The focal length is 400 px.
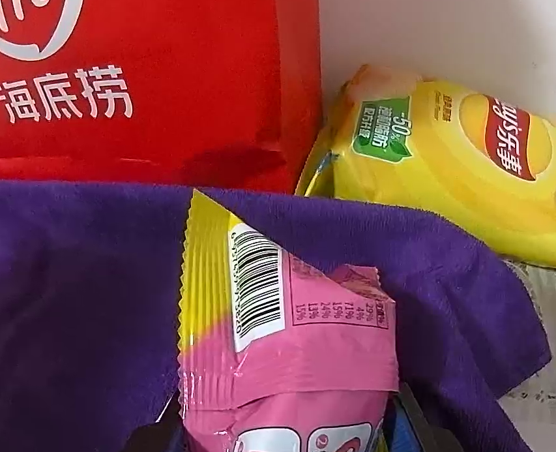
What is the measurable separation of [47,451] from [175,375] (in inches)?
2.88

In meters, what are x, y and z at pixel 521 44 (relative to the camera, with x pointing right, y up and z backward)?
(0.157, 0.128, -0.212)

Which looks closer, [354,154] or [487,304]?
[487,304]

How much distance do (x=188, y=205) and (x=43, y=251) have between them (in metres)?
0.101

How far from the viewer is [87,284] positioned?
0.195 m

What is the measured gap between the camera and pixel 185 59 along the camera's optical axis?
0.140 m

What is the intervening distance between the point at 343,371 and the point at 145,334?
11.6 centimetres

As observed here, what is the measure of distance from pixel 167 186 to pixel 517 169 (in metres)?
0.178

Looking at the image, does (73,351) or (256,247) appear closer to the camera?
(256,247)

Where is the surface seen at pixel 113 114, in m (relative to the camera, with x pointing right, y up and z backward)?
(-0.074, 0.053, -0.168)

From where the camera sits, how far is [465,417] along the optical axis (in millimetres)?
105

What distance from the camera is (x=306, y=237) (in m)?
0.179

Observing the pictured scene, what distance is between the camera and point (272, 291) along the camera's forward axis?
98mm

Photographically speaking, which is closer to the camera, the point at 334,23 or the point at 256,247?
the point at 256,247

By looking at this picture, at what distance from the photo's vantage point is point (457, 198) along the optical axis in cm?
17.5

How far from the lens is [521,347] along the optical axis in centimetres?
13.2

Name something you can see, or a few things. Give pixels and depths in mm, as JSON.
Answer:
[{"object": "yellow chips bag", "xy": [476, 171], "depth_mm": 181}]

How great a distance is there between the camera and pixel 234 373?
90 mm
